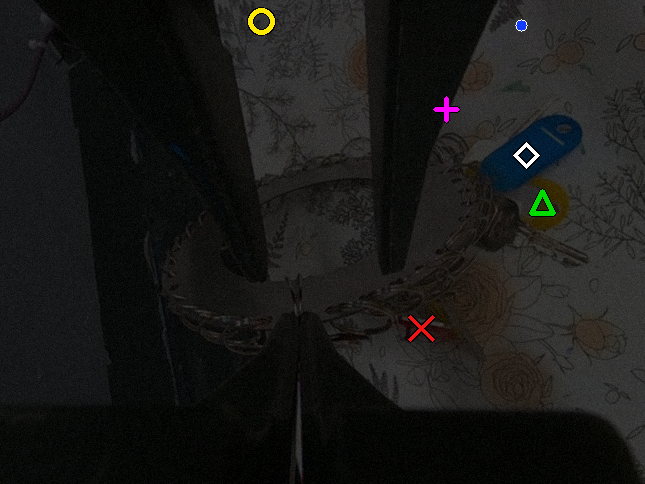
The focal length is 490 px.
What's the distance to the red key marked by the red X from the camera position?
about 0.231m
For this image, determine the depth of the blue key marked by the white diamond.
about 0.220m
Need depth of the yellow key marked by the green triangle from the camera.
about 0.225m
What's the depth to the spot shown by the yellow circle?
about 0.333m
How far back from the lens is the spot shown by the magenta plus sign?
about 0.096m
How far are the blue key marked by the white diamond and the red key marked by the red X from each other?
about 0.091m
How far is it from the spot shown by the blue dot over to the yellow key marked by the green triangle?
about 0.094m
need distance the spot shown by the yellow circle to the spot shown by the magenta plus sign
about 0.275m
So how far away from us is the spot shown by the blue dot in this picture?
about 0.250m
